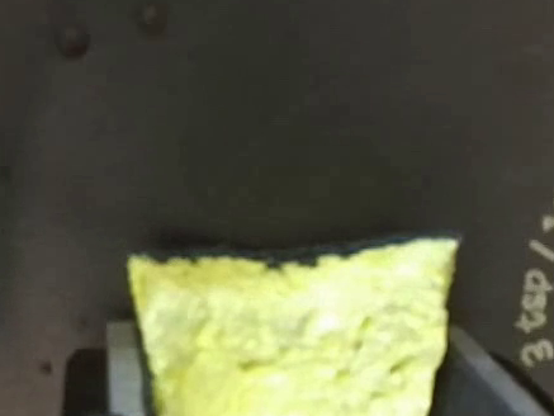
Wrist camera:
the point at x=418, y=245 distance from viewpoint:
16 cm.
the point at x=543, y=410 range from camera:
14 cm.
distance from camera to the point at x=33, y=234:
16 cm.
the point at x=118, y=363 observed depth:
14 cm.
